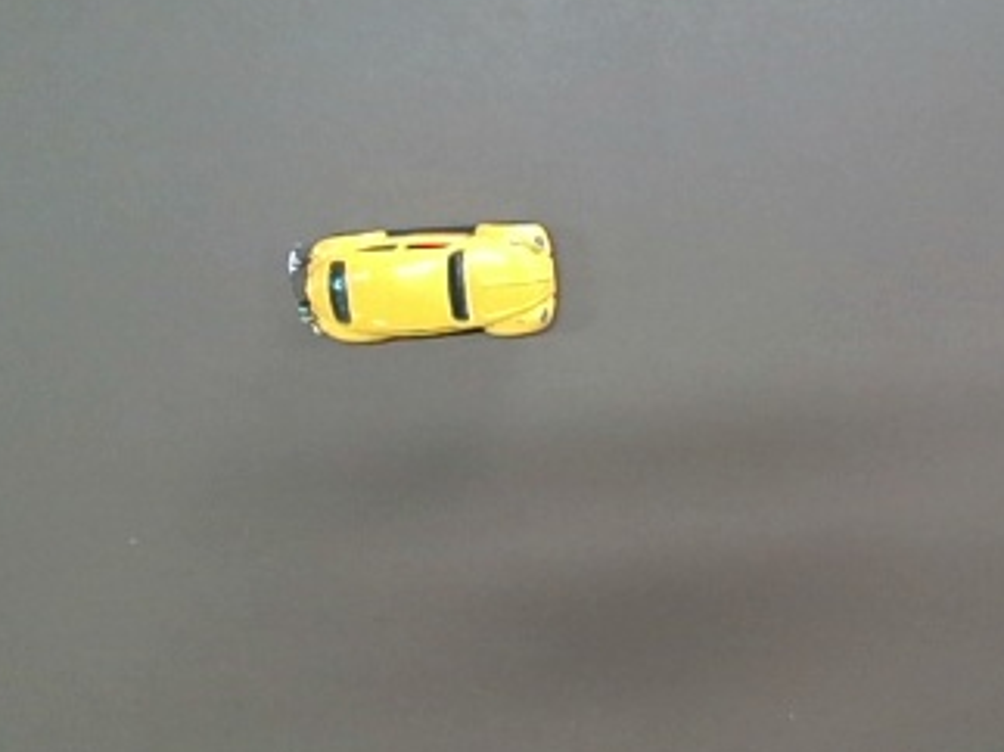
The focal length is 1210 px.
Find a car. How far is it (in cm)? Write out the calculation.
Position in the image: (430, 284)
Edge pixels: (303, 291), (558, 276)
Size in the image = sqrt((558 - 303)^2 + (291 - 276)^2) = 255 px
Real size: about 10.8 cm
Depth = focal length * real size / size in the image = 1210 * 10.8 / 255 = 51.2 cm
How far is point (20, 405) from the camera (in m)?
0.536
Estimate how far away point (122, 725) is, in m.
0.564
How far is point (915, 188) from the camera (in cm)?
52.0
